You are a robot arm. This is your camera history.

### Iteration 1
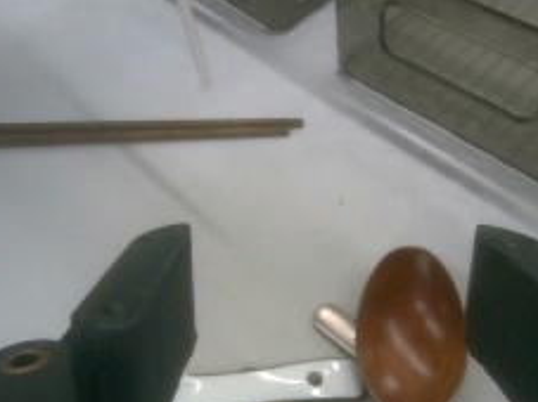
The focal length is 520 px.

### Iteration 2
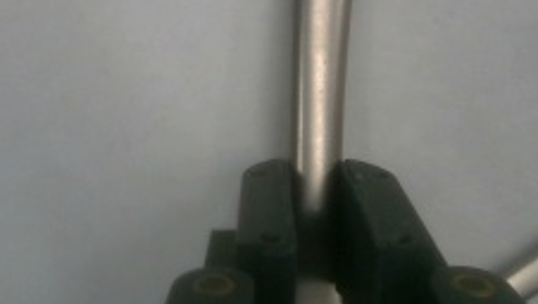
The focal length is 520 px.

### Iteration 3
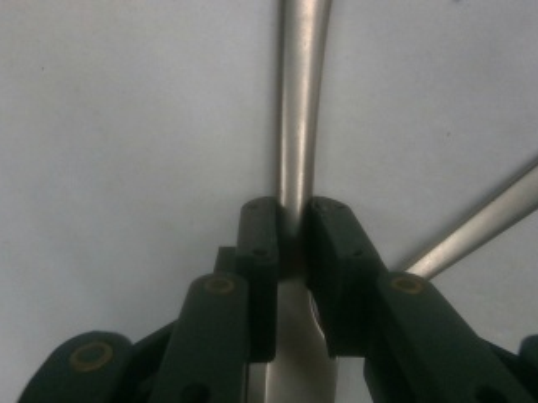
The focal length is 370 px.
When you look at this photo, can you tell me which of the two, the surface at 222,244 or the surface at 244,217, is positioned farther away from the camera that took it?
The surface at 222,244.
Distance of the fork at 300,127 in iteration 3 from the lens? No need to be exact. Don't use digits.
Ten centimetres.
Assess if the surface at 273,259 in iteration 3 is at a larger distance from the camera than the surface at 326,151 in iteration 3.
Nope.
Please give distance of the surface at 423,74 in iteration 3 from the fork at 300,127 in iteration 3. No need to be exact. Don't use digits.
Four centimetres.
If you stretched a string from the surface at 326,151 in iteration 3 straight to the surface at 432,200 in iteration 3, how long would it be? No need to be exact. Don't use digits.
Four centimetres.
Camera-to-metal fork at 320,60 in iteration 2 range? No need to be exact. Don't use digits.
Ten centimetres.
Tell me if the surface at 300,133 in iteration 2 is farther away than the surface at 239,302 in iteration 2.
Yep.
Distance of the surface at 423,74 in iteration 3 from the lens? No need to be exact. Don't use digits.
Eleven centimetres.
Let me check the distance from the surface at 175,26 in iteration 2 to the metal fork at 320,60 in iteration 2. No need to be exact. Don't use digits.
Four centimetres.
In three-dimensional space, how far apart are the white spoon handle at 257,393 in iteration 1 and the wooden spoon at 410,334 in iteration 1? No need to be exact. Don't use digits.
Six centimetres.
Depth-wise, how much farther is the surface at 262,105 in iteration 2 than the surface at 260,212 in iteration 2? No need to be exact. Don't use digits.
Four centimetres.
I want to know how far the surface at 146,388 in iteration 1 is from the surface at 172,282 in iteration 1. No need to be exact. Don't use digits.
Two centimetres.
